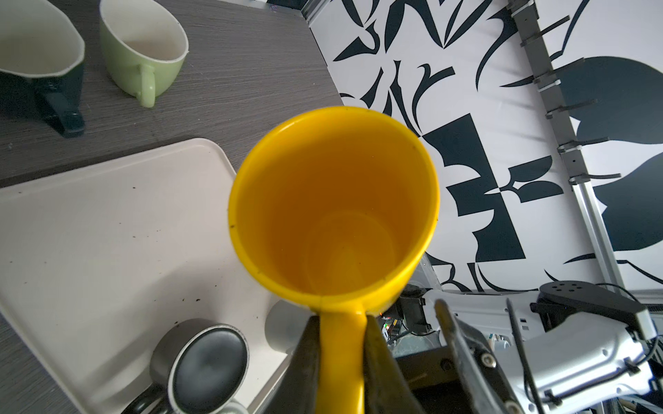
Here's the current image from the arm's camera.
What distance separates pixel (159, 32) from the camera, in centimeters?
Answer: Approximately 30.6 centimeters
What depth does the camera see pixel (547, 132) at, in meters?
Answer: Approximately 0.535 meters
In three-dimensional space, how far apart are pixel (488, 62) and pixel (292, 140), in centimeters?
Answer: Approximately 63.3 centimeters
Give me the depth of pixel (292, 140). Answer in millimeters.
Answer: Approximately 107 millimeters
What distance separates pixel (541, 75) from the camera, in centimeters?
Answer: Approximately 48.4 centimeters
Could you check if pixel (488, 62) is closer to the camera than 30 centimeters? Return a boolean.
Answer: False
